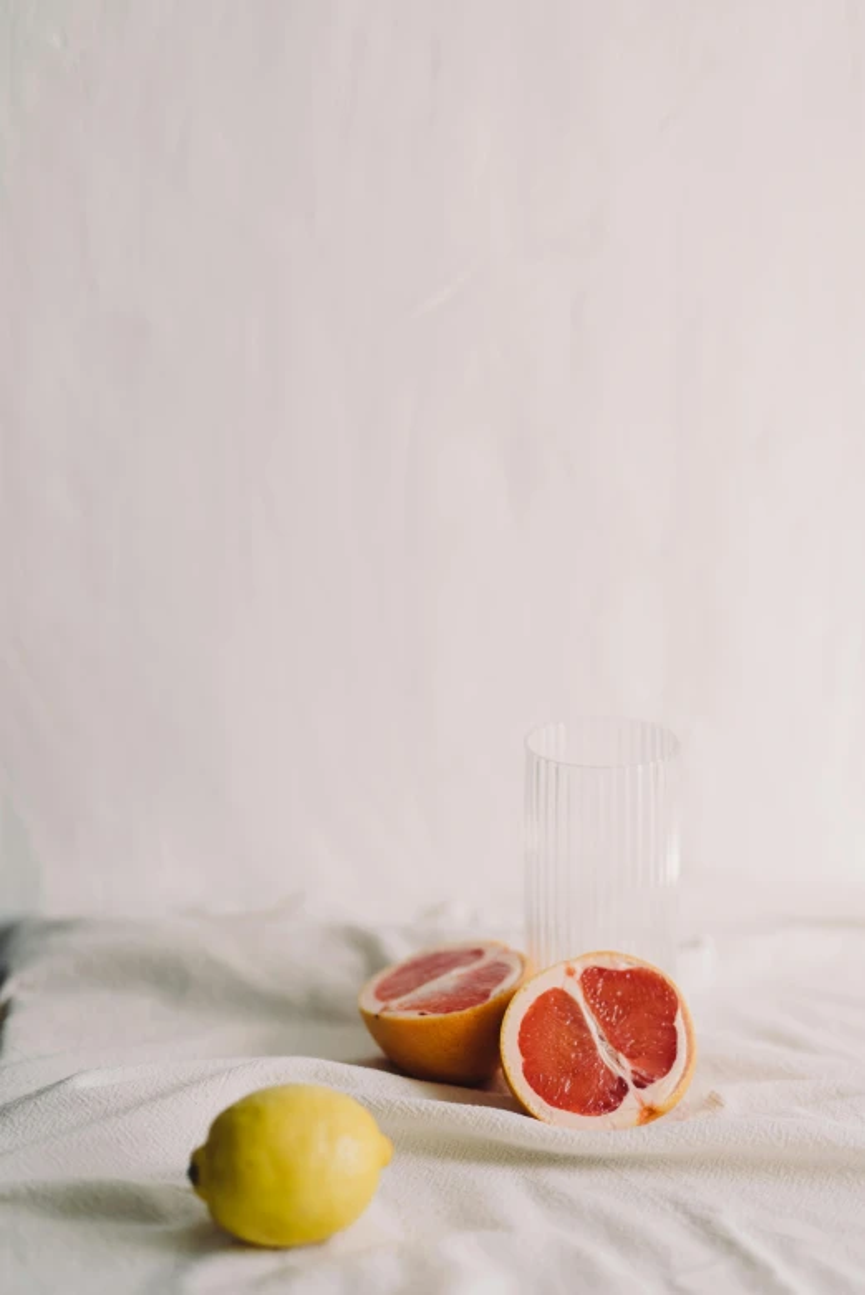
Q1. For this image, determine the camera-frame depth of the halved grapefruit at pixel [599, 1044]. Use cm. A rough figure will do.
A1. That's 102cm.

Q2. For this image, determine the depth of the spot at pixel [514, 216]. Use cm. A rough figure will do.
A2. That's 118cm.

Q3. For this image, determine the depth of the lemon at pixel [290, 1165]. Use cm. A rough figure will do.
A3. That's 89cm.

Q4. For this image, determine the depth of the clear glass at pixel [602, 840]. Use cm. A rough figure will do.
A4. That's 109cm.

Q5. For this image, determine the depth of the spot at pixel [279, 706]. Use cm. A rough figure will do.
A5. That's 124cm.

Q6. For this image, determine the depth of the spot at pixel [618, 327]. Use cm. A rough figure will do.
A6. That's 121cm.

